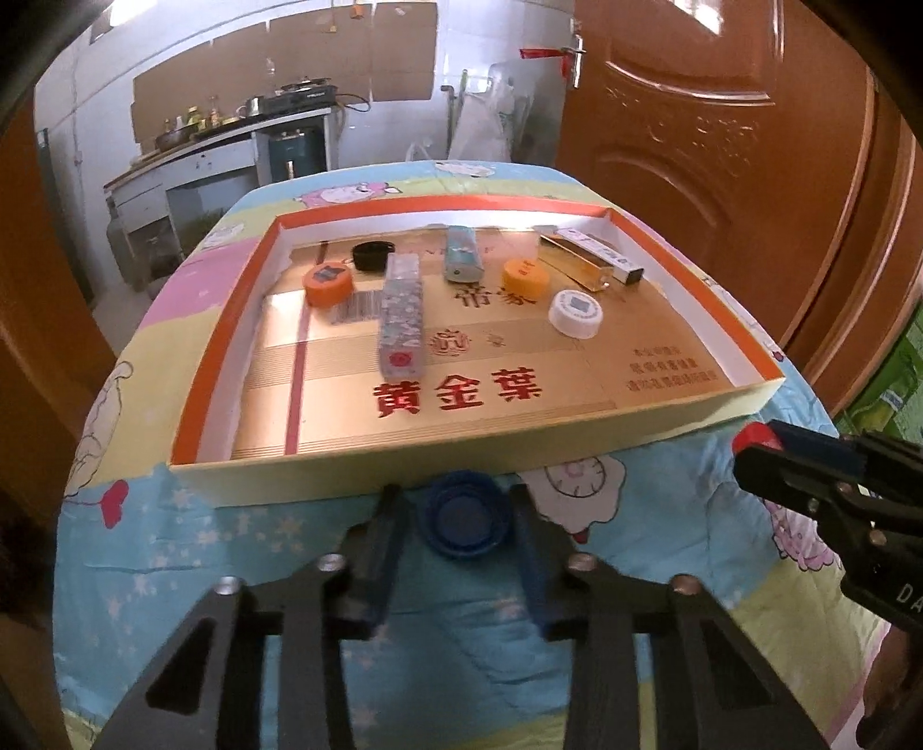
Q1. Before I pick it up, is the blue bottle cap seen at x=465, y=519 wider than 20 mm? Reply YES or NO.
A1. YES

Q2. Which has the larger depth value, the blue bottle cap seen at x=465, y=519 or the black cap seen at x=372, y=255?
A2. the black cap

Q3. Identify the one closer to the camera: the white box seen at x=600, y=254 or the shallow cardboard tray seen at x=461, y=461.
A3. the shallow cardboard tray

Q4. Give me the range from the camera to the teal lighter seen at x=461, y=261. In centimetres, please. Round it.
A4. 20 cm

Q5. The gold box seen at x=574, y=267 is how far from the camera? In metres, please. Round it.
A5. 0.23 m

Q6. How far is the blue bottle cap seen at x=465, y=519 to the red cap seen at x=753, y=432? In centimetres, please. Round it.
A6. 12 cm

